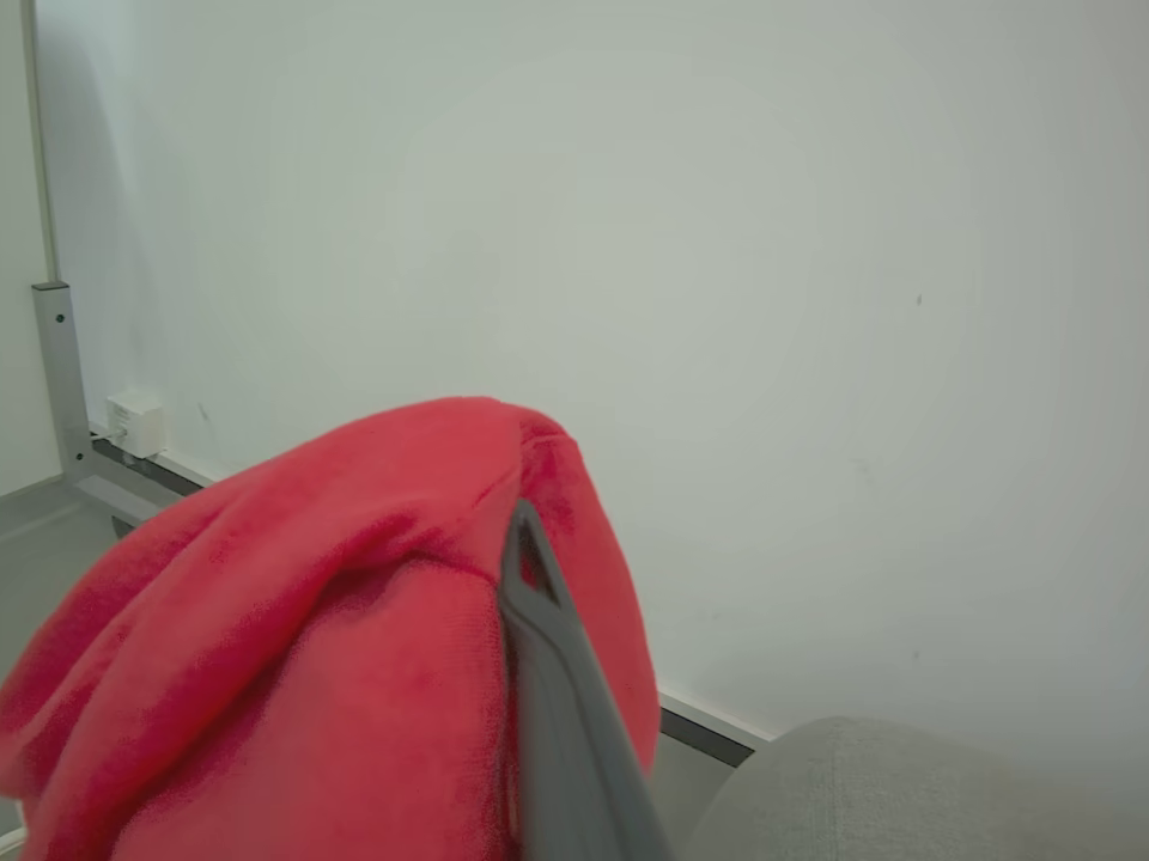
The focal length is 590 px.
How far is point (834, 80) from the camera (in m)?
0.474
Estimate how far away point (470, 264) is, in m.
0.672
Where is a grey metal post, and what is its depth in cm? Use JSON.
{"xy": [50, 358], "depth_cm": 81.0}
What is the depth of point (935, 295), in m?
0.497
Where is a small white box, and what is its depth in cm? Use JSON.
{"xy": [135, 425], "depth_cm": 97.2}
